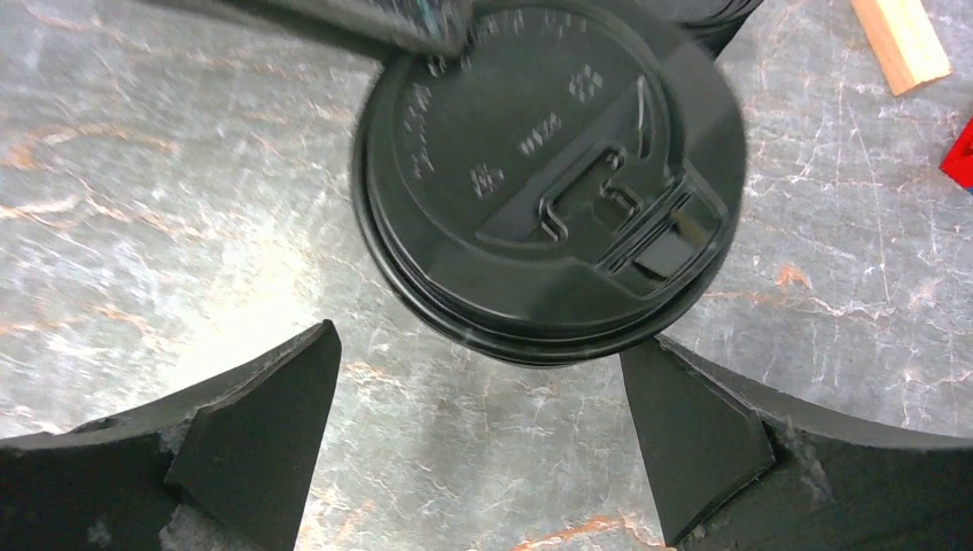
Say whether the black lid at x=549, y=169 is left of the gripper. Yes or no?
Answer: no
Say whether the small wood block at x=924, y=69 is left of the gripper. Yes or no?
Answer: no
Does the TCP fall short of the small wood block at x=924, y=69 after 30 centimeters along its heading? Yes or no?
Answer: no
